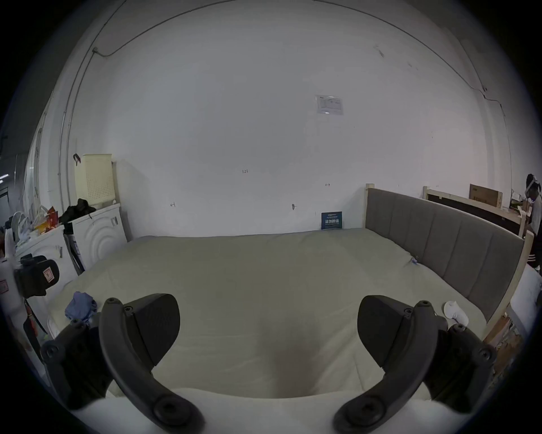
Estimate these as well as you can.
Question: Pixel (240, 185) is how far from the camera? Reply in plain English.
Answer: The image puts pixel (240, 185) at a depth of 1.138 m.

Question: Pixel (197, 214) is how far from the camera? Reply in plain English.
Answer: The image puts pixel (197, 214) at a depth of 1.186 m.

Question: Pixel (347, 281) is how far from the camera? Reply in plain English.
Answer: The image puts pixel (347, 281) at a depth of 0.561 m.

